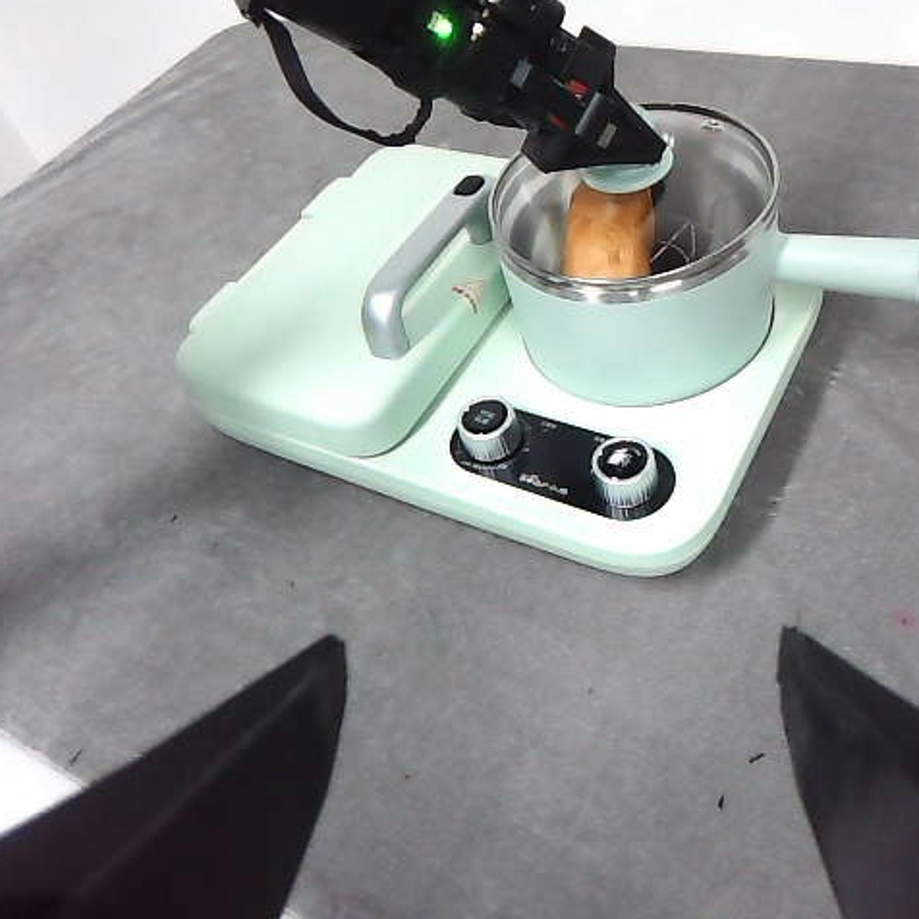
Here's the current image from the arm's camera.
- Operator check: the orange-brown potato left or right of TCP? Answer in a sentence.
- The orange-brown potato lies to the gripper's right.
- Compute the up-down displacement of the orange-brown potato from the gripper's pointing axis in the gripper's frame. Answer in a sentence.
- For the arm to point straight at the orange-brown potato, its up/down shift in the gripper's own frame is 16 millimeters up.
- Would the orange-brown potato remain out ahead of the end effector after it moves 700 millimeters forward? Write 1 for yes and 0 for no.
- 0
